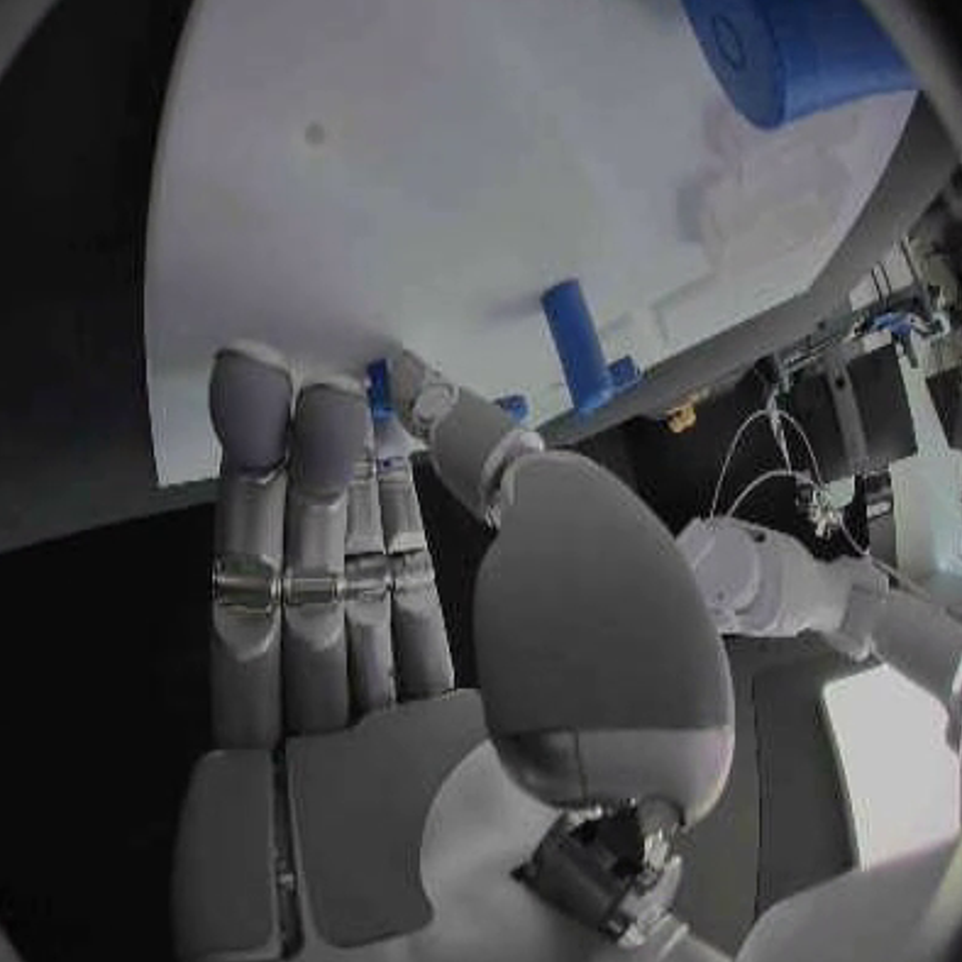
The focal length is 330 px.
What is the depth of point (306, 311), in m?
0.091
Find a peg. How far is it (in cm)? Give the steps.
Location: (577, 323)
Edge pixels: (558, 285), (596, 406)
Size in the image = √((596 - 558)² + (406 - 285)²) = 127 px
Actual size ≈ 4.3 cm
Distance from the camera = focal length · actual size / size in the image = 330 · 4.3 / 127 = 11.2 cm
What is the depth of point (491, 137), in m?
0.058
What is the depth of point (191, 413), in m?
0.109
